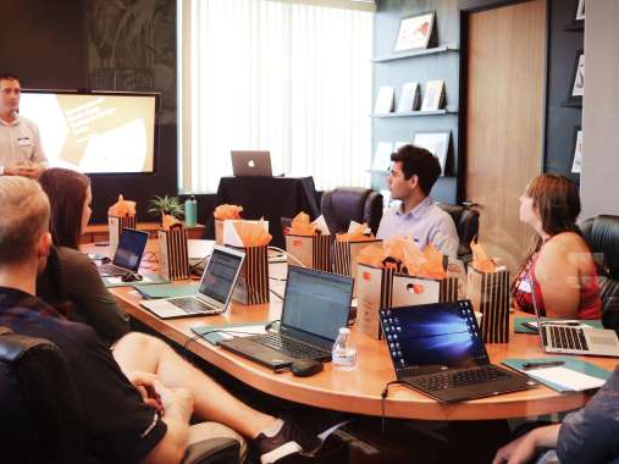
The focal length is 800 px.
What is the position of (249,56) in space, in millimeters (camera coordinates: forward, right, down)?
(7361, -553, -1618)

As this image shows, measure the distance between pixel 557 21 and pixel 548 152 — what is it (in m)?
0.92

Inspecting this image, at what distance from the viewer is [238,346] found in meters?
2.45

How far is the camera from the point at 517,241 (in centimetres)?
569

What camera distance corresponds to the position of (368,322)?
2.60 metres

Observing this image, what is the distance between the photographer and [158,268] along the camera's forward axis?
156 inches

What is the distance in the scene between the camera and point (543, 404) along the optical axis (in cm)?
201

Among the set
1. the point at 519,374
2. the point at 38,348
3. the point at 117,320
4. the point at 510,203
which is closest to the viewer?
the point at 38,348

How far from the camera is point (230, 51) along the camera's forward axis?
23.8 feet

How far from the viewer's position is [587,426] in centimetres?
156

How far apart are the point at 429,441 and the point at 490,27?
4.66m

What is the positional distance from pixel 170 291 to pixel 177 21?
4.28 m

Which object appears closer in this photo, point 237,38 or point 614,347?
point 614,347

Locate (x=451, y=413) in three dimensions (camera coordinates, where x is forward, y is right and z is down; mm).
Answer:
(1955, 347, 444)

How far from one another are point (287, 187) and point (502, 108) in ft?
5.99

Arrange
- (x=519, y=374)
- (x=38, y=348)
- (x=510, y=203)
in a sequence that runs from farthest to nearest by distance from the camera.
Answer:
(x=510, y=203) → (x=519, y=374) → (x=38, y=348)

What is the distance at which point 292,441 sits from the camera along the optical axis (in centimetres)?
233

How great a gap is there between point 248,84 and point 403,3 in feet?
5.34

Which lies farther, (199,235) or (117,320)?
(199,235)

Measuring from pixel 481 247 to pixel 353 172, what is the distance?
17.8ft

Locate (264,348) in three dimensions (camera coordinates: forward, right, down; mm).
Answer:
(2419, -137, 354)

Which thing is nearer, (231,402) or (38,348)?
(38,348)

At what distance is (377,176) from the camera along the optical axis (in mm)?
7928
